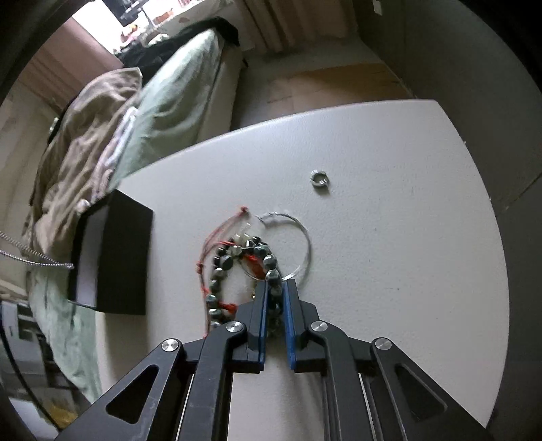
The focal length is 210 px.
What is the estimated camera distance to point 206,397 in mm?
42

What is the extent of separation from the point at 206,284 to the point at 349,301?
0.347 ft

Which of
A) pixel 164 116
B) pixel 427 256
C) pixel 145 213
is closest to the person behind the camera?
pixel 427 256

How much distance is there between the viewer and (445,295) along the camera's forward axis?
3.66 inches

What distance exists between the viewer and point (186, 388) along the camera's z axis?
5.6cm

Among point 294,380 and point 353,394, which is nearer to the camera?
point 353,394

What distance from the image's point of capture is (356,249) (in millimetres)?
125

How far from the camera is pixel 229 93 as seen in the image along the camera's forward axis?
2.478 feet

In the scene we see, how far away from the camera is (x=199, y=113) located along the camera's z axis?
0.527 meters

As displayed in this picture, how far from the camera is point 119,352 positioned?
16.5 centimetres

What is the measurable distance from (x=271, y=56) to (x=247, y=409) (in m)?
1.633

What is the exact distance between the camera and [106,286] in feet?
0.436

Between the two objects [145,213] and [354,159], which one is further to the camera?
[145,213]

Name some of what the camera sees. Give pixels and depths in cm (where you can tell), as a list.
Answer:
- thin silver hoop (306,244)
- dark beaded bracelet (222,268)
- small silver ring (318,178)
- white table (389,254): 11.6 cm
- black box (115,261): 14.8 cm
- chain (51,264)

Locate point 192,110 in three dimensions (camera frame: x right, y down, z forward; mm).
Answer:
(-240, -366, 508)

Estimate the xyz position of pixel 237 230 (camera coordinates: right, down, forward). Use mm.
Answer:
(-28, -3, 160)

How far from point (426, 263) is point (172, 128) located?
541 mm

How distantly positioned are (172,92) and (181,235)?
482 millimetres
